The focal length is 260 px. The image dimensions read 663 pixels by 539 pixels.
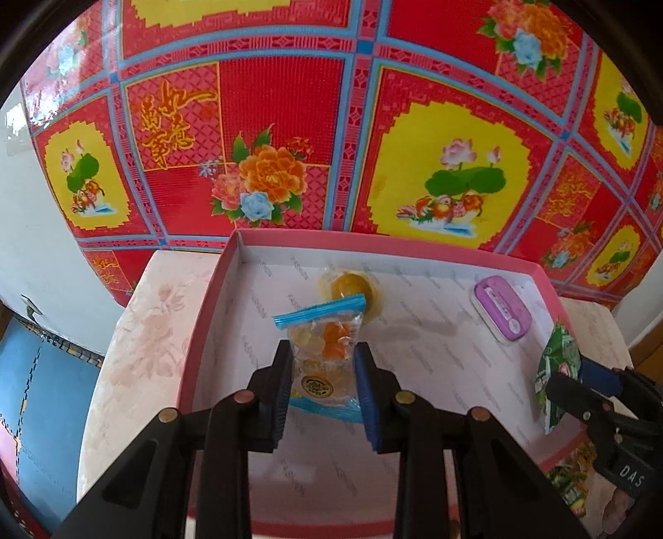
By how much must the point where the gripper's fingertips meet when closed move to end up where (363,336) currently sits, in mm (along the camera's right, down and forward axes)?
(27, -1, 26)

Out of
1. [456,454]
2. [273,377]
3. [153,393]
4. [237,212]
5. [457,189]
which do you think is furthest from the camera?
[237,212]

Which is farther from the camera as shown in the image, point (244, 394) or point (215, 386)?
point (215, 386)

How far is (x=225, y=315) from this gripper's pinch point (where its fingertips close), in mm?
65

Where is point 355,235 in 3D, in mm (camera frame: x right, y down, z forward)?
(24, -33, 172)

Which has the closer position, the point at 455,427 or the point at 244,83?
the point at 455,427

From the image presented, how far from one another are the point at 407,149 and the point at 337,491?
0.190 meters

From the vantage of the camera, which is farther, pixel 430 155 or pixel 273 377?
pixel 430 155

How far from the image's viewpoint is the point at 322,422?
121 millimetres

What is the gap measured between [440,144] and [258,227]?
5.05 inches

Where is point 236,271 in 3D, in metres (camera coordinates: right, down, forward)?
(-0.059, -0.008, 0.169)

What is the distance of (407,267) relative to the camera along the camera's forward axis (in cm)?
19.0

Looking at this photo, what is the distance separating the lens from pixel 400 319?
16.7 centimetres

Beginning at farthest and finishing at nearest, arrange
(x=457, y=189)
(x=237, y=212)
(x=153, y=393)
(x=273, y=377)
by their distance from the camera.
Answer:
(x=237, y=212) > (x=457, y=189) > (x=153, y=393) > (x=273, y=377)

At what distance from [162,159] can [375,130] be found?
0.439 feet

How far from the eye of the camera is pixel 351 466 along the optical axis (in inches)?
4.20

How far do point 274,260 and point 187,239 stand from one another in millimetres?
78

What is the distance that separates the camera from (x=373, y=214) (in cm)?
16.4

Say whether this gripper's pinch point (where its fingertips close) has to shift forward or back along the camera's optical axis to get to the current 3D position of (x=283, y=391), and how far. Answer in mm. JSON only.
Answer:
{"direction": "back", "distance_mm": 42}

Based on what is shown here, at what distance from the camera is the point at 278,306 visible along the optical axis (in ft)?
0.539

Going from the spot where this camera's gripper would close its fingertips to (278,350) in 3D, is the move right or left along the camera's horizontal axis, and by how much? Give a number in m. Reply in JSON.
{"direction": "left", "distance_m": 0.018}

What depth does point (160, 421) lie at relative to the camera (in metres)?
0.061

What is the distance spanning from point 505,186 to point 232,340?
8.23 inches

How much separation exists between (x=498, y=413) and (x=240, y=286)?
0.202m

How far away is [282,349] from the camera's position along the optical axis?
0.357 ft

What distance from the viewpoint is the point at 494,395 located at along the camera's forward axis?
0.436ft

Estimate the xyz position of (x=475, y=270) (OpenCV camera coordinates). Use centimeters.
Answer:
(13.3, -1.1, 19.0)
